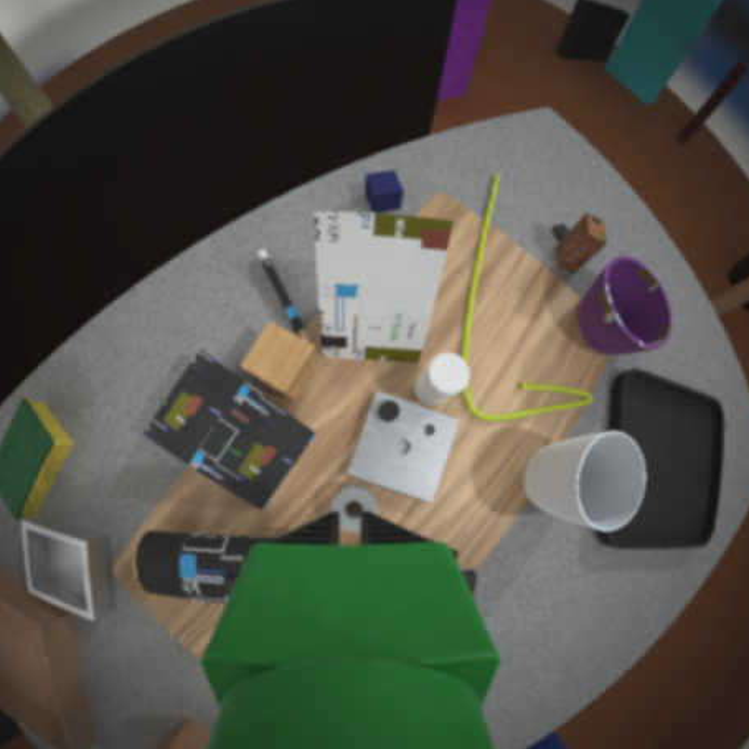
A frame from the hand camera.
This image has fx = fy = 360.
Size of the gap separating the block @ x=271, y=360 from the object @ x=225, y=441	0.7 cm
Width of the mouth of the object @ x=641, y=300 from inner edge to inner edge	8.1 cm
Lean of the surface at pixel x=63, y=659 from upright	0°
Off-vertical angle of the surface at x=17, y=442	90°
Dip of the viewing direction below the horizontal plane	76°
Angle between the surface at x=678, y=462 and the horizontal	0°
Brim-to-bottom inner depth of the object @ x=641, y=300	6.0 cm
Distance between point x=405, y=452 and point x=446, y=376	7.2 cm
